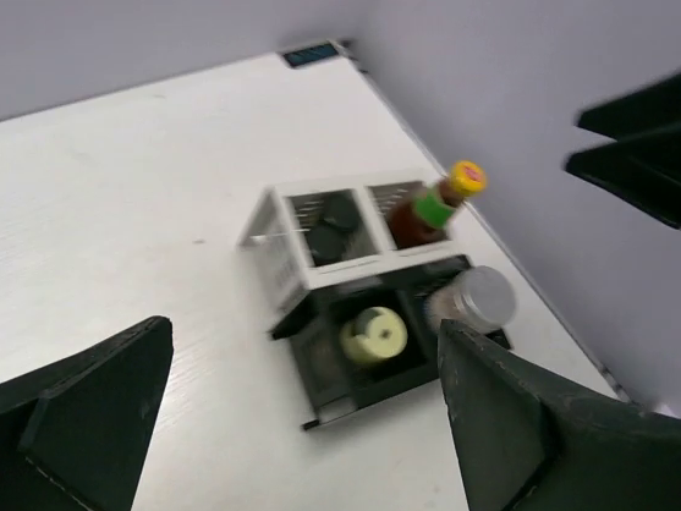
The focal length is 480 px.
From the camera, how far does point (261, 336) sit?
514 mm

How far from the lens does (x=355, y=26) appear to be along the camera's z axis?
0.805 metres

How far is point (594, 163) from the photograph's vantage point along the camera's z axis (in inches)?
12.54

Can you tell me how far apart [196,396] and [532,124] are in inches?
22.22

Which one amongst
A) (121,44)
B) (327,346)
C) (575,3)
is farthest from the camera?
(575,3)

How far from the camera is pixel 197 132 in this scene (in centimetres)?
59.7

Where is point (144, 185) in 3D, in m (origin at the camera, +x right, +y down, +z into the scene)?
(-0.221, -0.079, 0.536)

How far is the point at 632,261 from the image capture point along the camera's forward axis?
665mm

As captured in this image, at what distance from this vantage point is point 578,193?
2.226 ft

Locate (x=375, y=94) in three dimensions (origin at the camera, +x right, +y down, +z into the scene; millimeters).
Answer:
(55, -254, 772)

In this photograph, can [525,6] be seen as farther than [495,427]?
Yes

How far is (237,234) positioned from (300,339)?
0.155 m

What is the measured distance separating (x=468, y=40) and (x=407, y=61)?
0.112 meters

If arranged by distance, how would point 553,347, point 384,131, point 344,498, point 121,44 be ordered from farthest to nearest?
point 384,131, point 553,347, point 121,44, point 344,498

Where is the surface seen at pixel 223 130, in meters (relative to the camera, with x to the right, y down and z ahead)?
(-0.151, -0.160, 0.616)

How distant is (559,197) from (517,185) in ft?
0.206

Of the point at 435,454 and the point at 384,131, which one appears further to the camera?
the point at 384,131

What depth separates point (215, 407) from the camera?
46.2 cm

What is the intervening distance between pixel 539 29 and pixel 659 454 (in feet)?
2.260

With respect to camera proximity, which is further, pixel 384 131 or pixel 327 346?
pixel 384 131

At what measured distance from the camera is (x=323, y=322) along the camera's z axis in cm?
40.7

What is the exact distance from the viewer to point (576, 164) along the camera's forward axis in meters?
0.324

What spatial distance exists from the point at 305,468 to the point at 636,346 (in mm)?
531
